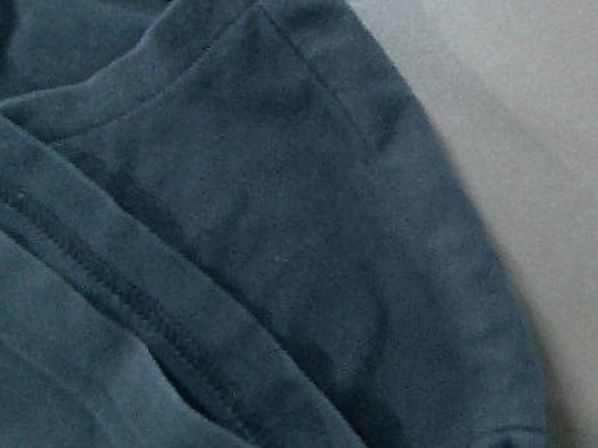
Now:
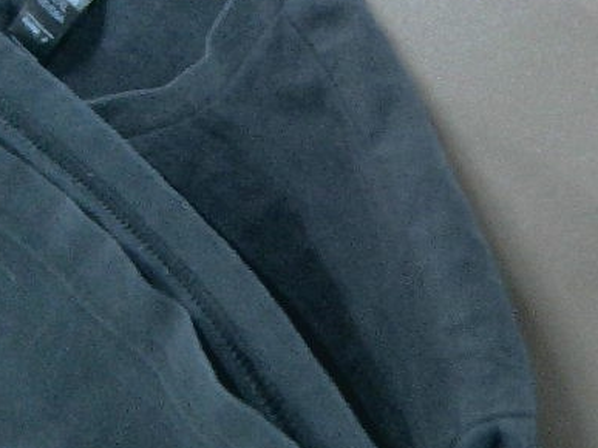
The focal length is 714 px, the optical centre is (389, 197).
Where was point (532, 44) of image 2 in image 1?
[538, 53]
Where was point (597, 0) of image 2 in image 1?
out of view
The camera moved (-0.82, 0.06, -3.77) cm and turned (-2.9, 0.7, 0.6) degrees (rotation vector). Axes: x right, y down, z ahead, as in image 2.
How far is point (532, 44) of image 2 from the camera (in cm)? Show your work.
In image 1: (538, 53)
Lens distortion: small
Corrected for the turn = (538, 53) rotated by (2.9, -0.7, -0.6) degrees = (529, 14)
Shift in y = 14 - 44 = -30 px
Pixels from centre = 14 - 197 = -183 px
Depth = (focal length * move down - pixels from centre * move ahead) / shift = (714 * 0.06 - (-183) * (-3.77)) / (-30) = (42.84 - 689.91) / (-30) = -647.07 / (-30) = 21.6 cm
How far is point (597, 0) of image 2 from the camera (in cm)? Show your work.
In image 1: out of view, so can't triangulate
Depth by eye: about 21.5 cm
